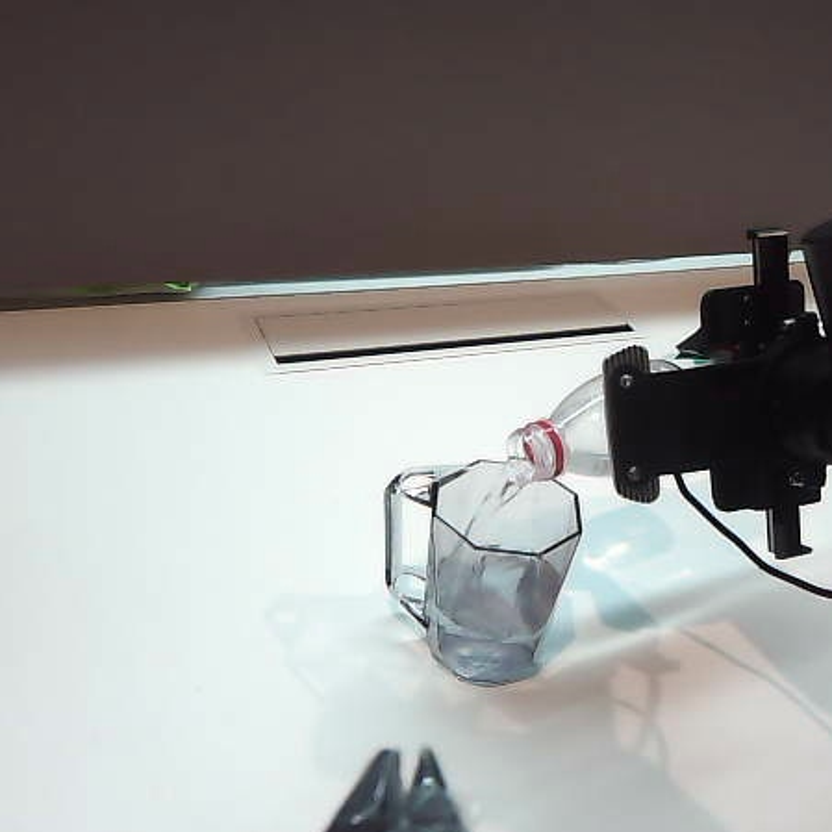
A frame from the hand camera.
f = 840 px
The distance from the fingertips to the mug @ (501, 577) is 13 in.
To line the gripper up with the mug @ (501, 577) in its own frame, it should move 1 in right and 7 in down.
